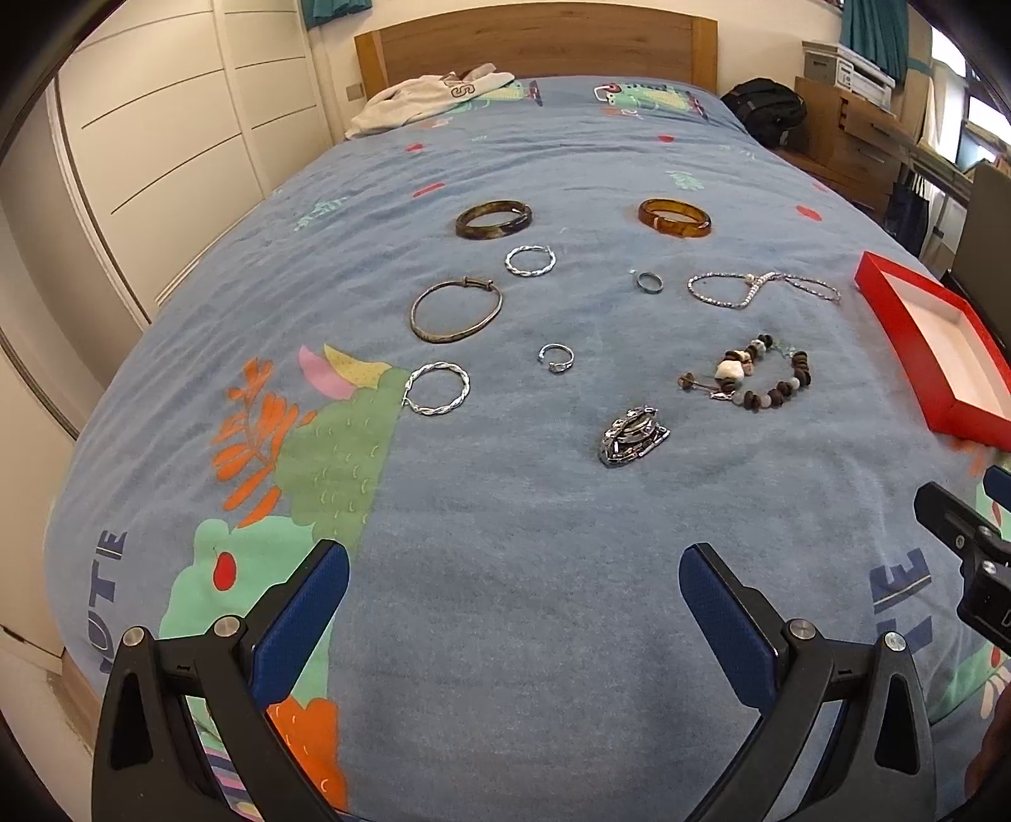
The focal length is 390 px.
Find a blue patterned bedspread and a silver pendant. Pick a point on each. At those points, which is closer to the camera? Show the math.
Blue patterned bedspread: pixel (514, 657), depth ≈ 13.9 cm
Silver pendant: pixel (633, 435), depth ≈ 19.5 cm
Compare the depths: 13.9 < 19.5
Answer: blue patterned bedspread
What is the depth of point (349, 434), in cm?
21.2
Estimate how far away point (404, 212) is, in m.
0.39
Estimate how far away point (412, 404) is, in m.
0.22
